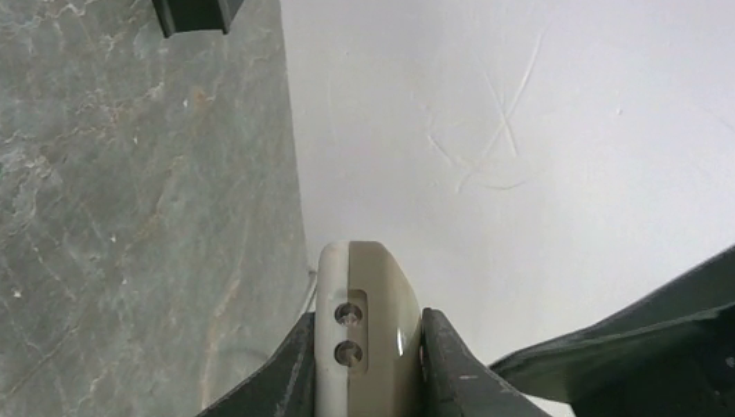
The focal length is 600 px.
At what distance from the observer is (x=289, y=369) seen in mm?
102

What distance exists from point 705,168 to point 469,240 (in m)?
0.283

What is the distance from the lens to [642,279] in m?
0.740

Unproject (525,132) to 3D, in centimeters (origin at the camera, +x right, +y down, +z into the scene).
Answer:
(18.2, -8.7, 69.2)

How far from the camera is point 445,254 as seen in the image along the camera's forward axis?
75.2cm

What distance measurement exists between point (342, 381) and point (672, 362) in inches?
6.49

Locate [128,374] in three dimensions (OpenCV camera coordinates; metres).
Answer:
(-0.123, 0.086, 0.304)

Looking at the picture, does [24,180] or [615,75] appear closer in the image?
[24,180]

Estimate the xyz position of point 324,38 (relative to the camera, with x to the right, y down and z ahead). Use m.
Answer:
(-0.047, -0.187, 0.675)

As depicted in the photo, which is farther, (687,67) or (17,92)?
(687,67)

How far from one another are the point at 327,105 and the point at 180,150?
0.338 meters

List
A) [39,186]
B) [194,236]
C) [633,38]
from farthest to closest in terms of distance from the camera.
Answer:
[633,38] → [194,236] → [39,186]

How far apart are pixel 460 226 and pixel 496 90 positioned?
0.550 ft

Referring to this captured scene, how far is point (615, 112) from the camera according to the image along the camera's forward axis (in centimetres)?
67.5

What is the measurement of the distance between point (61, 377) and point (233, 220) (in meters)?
0.229

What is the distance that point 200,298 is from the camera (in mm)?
399

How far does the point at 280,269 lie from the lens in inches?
23.79

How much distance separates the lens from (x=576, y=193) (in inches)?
27.96

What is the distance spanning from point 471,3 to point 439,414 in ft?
2.051

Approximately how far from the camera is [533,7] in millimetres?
648

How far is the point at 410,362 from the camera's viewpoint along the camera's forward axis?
4.45 inches

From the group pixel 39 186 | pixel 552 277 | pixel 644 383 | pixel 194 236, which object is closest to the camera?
pixel 644 383

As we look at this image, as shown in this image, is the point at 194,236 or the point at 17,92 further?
the point at 194,236
